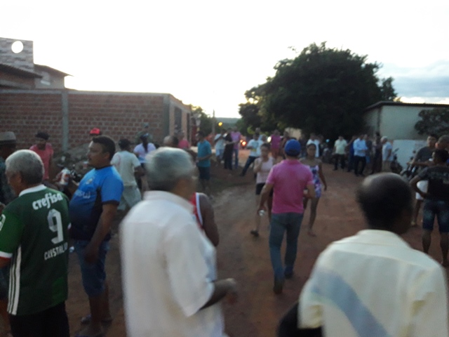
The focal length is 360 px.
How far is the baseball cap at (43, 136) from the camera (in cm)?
710.0
